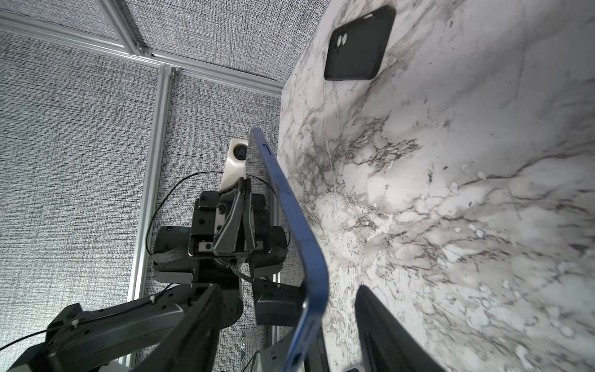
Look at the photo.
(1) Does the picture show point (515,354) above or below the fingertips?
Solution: Below
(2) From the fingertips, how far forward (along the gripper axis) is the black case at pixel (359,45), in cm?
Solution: 27.2
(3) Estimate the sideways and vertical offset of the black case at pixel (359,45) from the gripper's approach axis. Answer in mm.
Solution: 100 to the right, 113 up
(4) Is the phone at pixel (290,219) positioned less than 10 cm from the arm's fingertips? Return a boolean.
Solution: True
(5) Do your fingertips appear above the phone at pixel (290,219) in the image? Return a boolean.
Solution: False
